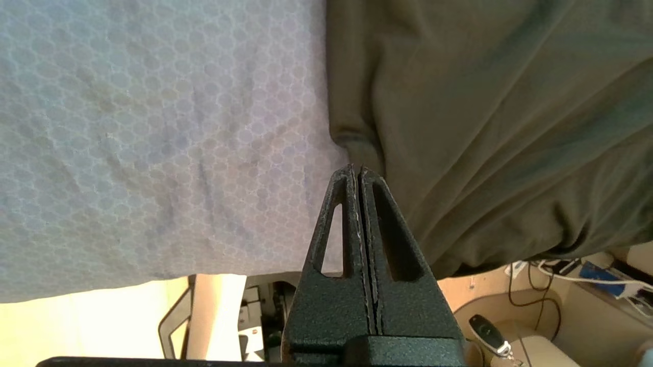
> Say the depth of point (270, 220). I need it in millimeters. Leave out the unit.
207
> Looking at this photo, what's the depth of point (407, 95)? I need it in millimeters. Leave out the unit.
189
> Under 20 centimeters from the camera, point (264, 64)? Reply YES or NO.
YES
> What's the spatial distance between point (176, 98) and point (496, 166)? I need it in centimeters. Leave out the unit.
21.0
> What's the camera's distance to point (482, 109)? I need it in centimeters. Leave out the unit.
20.1
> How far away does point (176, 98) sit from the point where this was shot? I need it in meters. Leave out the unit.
0.160
